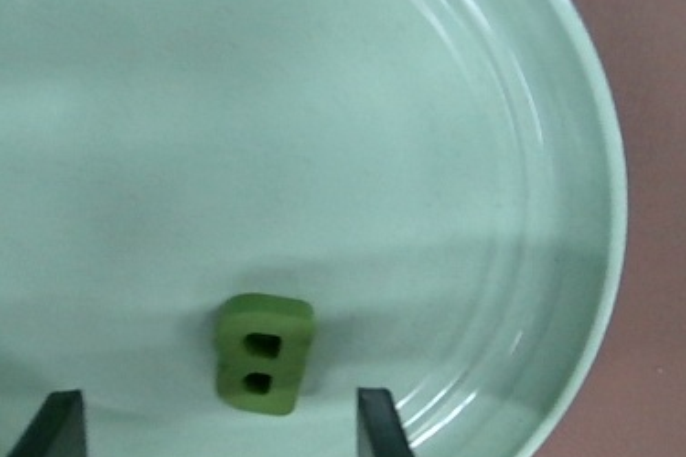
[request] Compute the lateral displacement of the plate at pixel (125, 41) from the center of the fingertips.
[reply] 2.0 cm to the left
